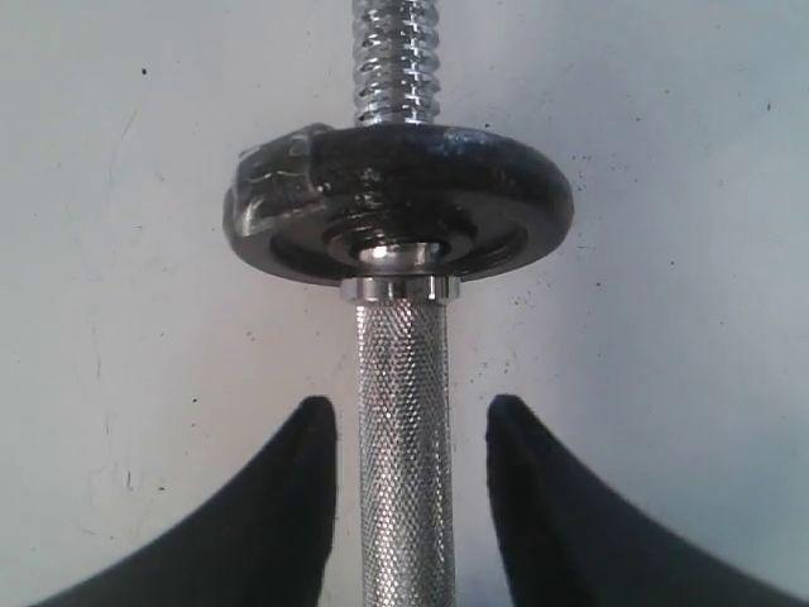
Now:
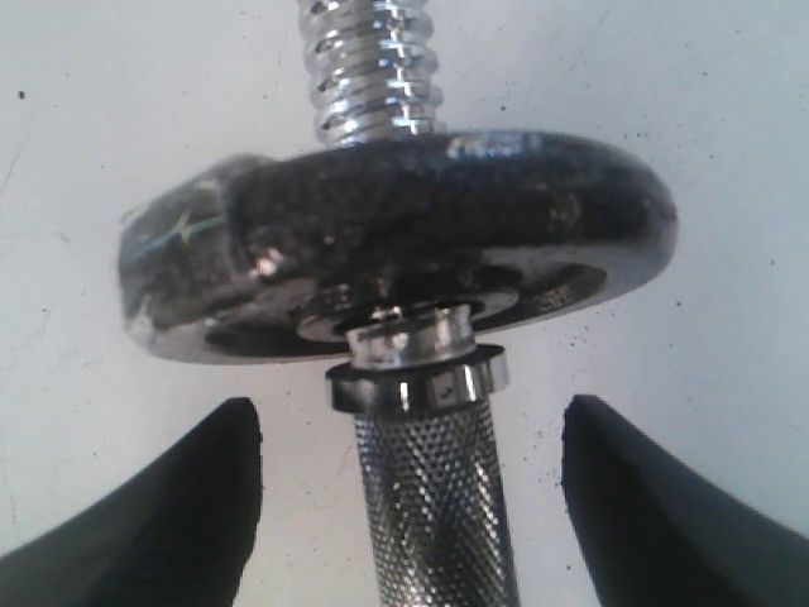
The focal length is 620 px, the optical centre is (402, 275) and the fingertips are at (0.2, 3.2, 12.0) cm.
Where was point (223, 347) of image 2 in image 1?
[276, 256]
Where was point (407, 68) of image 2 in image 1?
[419, 88]
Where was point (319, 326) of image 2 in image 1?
[342, 245]
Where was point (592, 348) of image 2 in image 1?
[530, 308]
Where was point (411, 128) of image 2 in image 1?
[416, 124]
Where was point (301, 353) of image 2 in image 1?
[322, 274]
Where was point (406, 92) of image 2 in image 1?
[416, 103]
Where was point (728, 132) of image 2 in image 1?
[648, 163]
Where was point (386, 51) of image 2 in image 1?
[406, 75]
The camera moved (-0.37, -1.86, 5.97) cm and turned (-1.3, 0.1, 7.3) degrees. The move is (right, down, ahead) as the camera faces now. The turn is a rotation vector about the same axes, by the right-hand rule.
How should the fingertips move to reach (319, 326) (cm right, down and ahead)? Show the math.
Match in image 1: (342, 245)
Lens distortion: small
With the camera's turn undone = (342, 245) rotated by (1.3, -0.1, -7.3) degrees = (337, 239)
Parallax in y = 239 - 326 = -87 px
Pixels from centre = 239 - 275 = -36 px
Depth = (focal length * move down - pixels from centre * move ahead) / parallax = (620 * (-1.86) - (-36) * 5.97) / (-87) = (-1153.2 - (-214.92)) / (-87) = -938.28 / (-87) = 10.8 cm
Right of the camera = (x - centre x) * depth / focal length = (319 - 402) * 10.8 / 620 = -1.4 cm
Down from the camera = (y - centre y) * depth / focal length = (326 - 275) * 10.8 / 620 = 0.9 cm
Offset = (right, down, depth) - fingertips = (-1.4, 0.9, 10.8) - (0.2, 3.2, 12.0) = (-1.6, -2.3, -1.2) cm
Between the fingers? no
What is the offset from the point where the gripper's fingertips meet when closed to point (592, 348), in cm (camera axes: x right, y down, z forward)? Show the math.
Match in image 1: (530, 308)
Lens distortion: small
With the camera's turn undone = (530, 308) rotated by (1.3, -0.1, -7.3) degrees = (531, 277)
Parallax in y = 277 - 348 = -71 px
Pixels from centre = 277 - 275 = 2 px
Depth = (focal length * move down - pixels from centre * move ahead) / parallax = (620 * (-1.86) - 2 * 5.97) / (-71) = (-1153.2 - 11.94) / (-71) = -1165.14 / (-71) = 16.4 cm
Right of the camera = (x - centre x) * depth / focal length = (592 - 402) * 16.4 / 620 = 5.0 cm
Down from the camera = (y - centre y) * depth / focal length = (348 - 275) * 16.4 / 620 = 1.9 cm
Offset = (right, down, depth) - fingertips = (5.0, 1.9, 16.4) - (0.2, 3.2, 12.0) = (4.8, -1.3, 4.4) cm
Between the fingers? no
